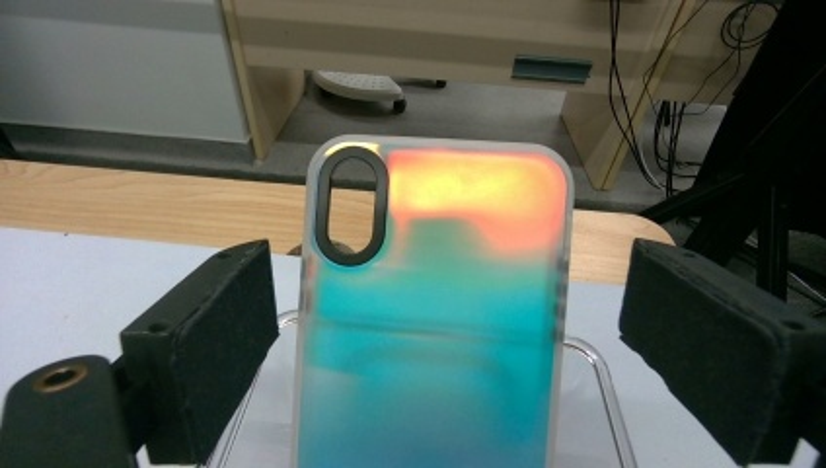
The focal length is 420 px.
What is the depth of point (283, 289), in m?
0.229
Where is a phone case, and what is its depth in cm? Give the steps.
Position in the image: (431, 322)
Endpoints: (300, 299), (562, 312)
Span in the image = √((562 - 300)² + (312 - 299)²) = 262 px
Physical span ≈ 7.3 cm
Distance = focal length · physical span / span in the image = 420 · 7.3 / 262 = 11.7 cm
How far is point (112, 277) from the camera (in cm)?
22.8
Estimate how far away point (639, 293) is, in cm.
9.5
